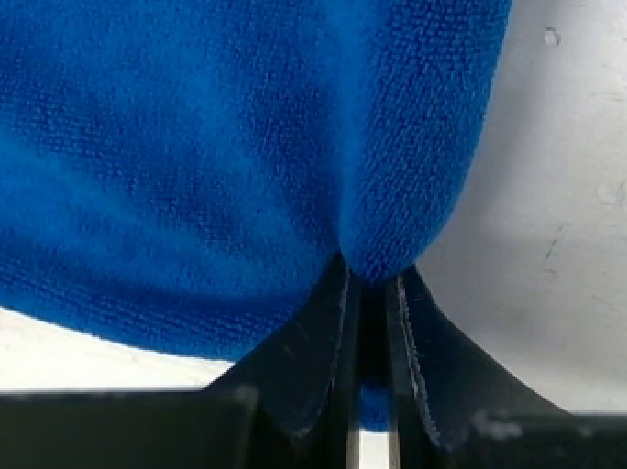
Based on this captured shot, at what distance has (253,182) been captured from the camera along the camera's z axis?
14.0 cm

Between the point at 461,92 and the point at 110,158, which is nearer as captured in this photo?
the point at 461,92

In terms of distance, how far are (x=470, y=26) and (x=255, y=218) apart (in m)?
0.059

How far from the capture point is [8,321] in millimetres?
200

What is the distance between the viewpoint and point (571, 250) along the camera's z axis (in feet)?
0.441

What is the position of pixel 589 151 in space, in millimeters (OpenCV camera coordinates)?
(49, -15, 124)

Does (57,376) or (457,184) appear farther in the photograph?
(57,376)

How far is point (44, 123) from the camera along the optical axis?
148 mm

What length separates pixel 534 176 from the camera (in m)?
0.130

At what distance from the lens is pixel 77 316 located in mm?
174

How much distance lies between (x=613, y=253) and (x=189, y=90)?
0.085 m

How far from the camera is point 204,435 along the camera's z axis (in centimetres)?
3.5

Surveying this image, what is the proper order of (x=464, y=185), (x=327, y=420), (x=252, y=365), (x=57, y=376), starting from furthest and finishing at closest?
(x=57, y=376), (x=464, y=185), (x=252, y=365), (x=327, y=420)

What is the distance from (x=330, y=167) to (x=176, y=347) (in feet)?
0.202

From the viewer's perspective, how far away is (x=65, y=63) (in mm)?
141

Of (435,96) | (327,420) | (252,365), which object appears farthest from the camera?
(435,96)

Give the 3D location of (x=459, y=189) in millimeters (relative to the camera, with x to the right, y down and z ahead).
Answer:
(25, -8, 123)

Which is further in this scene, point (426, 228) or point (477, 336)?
point (477, 336)

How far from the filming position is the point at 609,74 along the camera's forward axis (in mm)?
116

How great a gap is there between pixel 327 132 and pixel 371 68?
0.019 metres

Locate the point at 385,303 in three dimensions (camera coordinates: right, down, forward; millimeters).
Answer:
(12, 11, 118)

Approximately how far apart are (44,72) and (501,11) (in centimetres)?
8.9
